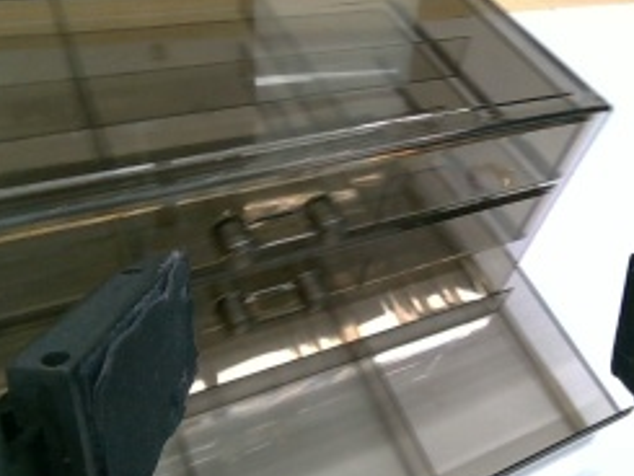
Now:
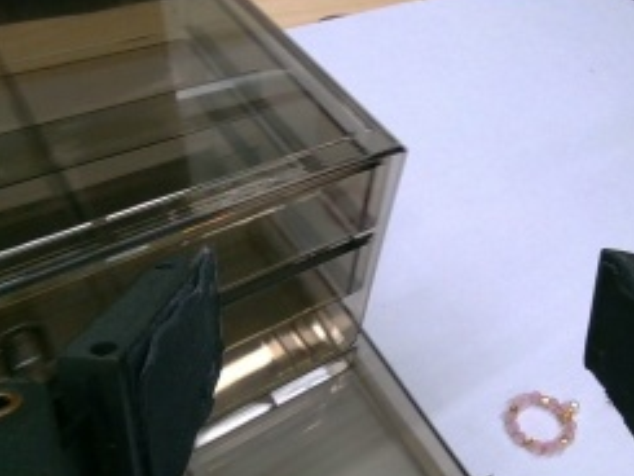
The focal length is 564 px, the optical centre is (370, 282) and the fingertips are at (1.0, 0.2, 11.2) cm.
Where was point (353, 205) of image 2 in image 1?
[540, 156]
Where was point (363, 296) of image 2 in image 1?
[524, 244]
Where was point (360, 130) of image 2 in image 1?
[572, 88]
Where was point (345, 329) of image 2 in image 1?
[500, 274]
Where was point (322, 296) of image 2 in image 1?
[481, 240]
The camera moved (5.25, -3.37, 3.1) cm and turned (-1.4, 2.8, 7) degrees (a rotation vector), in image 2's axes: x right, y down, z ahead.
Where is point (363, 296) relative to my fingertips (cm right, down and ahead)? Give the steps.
Same point in image 1: (524, 244)
Lens distortion: small
With the camera's turn undone = (524, 244) rotated by (1.4, -2.8, -7) degrees = (489, 214)
Disparity in x = 489 - 363 = 126 px
Pixels from centre = 489 - 370 = 119 px
Depth = (focal length * move right - pixels from centre * move ahead) / disparity = (564 * 5.25 - 119 * 3.1) / 126 = (2961 - 368.9) / 126 = 2592.1 / 126 = 20.6 cm
Right of the camera = (x - centre x) * depth / focal length = (363 - 370) * 20.6 / 564 = -0.3 cm
Down from the camera = (y - centre y) * depth / focal length = (296 - 282) * 20.6 / 564 = 0.5 cm
Offset = (right, down, depth) - fingertips = (-0.3, 0.5, 20.6) - (1.0, 0.2, 11.2) = (-1.3, 0.3, 9.4) cm
Between the fingers? no
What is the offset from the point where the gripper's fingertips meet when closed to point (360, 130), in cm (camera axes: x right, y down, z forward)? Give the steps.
Same point in image 1: (572, 88)
Lens distortion: small
With the camera's turn undone = (572, 88) rotated by (1.4, -2.8, -7) degrees = (518, 54)
Disparity in x = 518 - 360 = 158 px
Pixels from centre = 518 - 370 = 148 px
Depth = (focal length * move right - pixels from centre * move ahead) / disparity = (564 * 5.25 - 148 * 3.1) / 158 = (2961 - 458.8) / 158 = 2502.2 / 158 = 15.8 cm
Right of the camera = (x - centre x) * depth / focal length = (360 - 370) * 15.8 / 564 = -0.3 cm
Down from the camera = (y - centre y) * depth / focal length = (130 - 282) * 15.8 / 564 = -4.3 cm
Offset = (right, down, depth) - fingertips = (-0.3, -4.3, 15.8) - (1.0, 0.2, 11.2) = (-1.3, -4.5, 4.6) cm
Between the fingers? no
